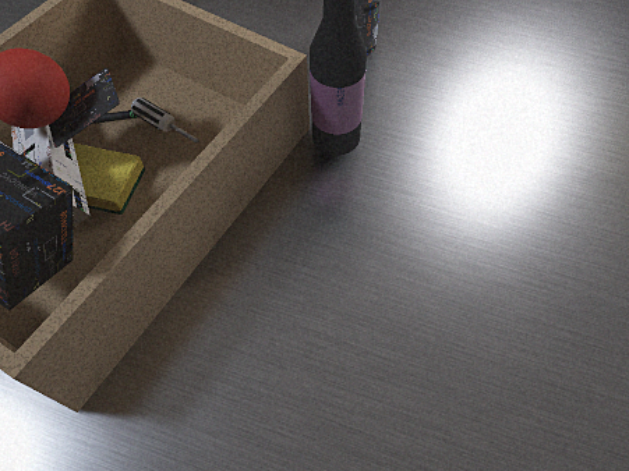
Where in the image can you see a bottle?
(338,64)

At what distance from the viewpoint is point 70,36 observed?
0.657 metres

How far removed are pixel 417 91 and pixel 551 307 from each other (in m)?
0.326

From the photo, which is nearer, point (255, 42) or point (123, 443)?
point (123, 443)

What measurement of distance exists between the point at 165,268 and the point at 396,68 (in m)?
0.415

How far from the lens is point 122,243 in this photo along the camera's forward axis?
46.6cm

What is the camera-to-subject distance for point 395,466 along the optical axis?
48.8 centimetres

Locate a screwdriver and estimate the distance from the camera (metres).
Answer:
[158,117], 0.654 metres

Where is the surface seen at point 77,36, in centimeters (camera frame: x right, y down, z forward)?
(-29.0, -24.4, 66.6)

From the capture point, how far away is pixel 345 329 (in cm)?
55.0

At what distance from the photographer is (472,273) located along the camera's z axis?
0.577 m

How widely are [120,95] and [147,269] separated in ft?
1.022

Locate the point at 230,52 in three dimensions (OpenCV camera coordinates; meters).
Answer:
(-0.097, -0.212, 0.622)

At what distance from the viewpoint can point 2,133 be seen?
64.3 centimetres

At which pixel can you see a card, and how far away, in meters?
(85, 107), 0.571 meters

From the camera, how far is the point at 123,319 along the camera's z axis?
50.9 centimetres

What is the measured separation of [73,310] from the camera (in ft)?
1.437

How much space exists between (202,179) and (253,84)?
0.191m
